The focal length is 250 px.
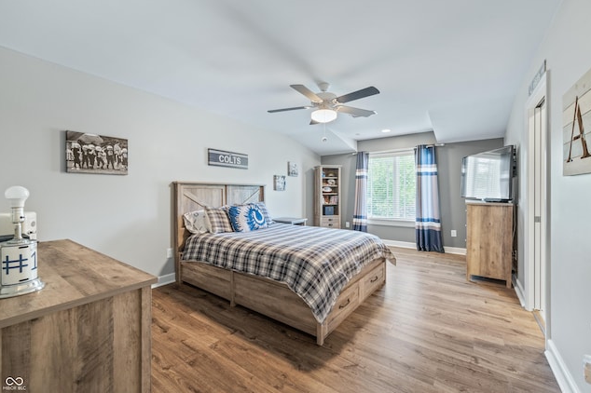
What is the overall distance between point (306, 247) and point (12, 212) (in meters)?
1.94

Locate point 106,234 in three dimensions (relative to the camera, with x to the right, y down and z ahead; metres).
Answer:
(-2.08, 0.42, 2.75)

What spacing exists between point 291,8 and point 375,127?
10.9 ft

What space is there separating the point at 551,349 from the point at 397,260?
2.59 meters

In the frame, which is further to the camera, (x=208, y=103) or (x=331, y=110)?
(x=208, y=103)

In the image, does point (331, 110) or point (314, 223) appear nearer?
point (331, 110)

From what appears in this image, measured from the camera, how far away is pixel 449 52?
221 centimetres

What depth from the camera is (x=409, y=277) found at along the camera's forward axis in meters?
3.52

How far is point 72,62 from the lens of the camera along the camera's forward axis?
7.89 ft

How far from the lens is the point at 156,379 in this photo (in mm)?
1625

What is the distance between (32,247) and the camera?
0.85m

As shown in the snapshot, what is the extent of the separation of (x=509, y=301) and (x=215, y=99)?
4.25m

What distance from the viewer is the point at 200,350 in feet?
6.32

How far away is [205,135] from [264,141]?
128cm

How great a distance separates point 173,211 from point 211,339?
1848 mm

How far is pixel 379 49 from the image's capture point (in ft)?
7.14

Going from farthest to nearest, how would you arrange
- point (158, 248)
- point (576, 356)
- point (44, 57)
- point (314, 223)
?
point (314, 223)
point (158, 248)
point (44, 57)
point (576, 356)

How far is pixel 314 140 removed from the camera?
5.47 meters

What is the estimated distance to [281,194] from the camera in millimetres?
5176

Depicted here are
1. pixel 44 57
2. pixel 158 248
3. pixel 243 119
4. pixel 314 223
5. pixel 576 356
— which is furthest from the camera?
pixel 314 223

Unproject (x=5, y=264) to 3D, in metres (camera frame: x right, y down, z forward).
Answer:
(-0.92, 0.21, 0.79)

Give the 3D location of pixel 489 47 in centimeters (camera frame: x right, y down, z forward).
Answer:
(166, -128, 213)

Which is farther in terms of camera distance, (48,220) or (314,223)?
(314,223)
